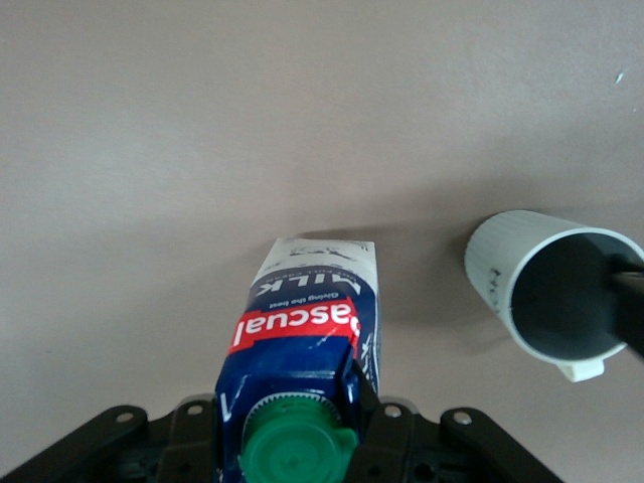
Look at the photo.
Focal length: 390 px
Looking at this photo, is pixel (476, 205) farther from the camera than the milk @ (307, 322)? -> yes
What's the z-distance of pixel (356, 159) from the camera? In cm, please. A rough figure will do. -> 30 centimeters
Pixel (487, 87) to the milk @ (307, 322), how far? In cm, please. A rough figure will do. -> 24 centimeters
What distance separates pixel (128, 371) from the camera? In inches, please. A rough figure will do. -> 14 inches
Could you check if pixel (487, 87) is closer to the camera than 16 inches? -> yes
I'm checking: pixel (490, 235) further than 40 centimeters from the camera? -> no
